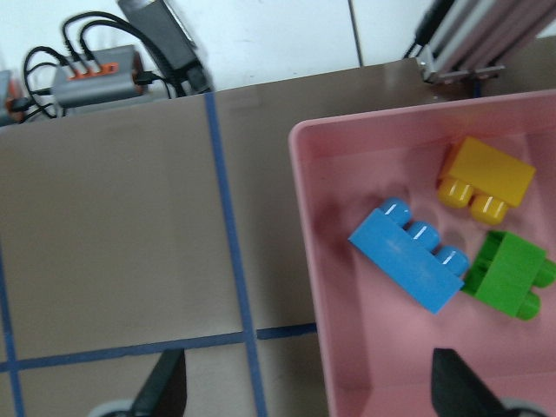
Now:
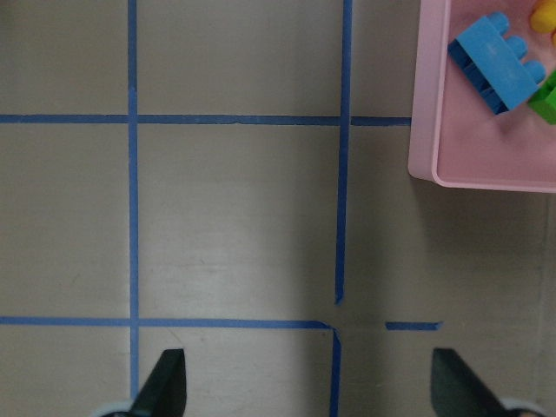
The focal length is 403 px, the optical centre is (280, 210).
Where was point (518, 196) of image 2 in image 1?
hidden
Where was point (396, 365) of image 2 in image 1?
out of view
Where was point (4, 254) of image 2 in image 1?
out of view
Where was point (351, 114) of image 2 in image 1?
[255, 326]
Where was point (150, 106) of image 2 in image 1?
[29, 348]
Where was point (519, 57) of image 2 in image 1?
[429, 250]
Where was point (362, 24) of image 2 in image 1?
[250, 224]
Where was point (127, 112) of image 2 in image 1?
[6, 359]
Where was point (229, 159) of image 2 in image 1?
[124, 398]
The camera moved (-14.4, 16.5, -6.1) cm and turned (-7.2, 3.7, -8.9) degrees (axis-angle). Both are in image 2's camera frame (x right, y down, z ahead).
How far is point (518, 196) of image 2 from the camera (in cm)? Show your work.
Match in image 1: hidden, so can't triangulate
Depth by eye ~ 46.3 cm
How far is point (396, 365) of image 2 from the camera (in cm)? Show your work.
Match in image 1: out of view, so can't triangulate
Depth by eye ~ 47.9 cm
